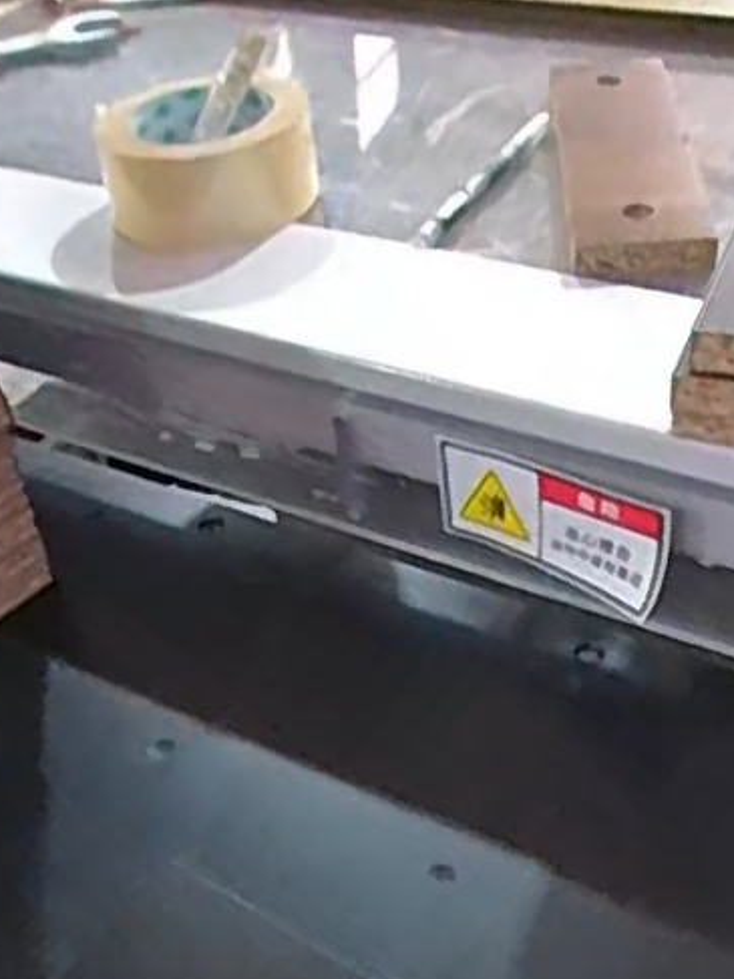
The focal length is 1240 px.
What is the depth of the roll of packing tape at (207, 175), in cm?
62.8
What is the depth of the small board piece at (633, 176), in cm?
62.6
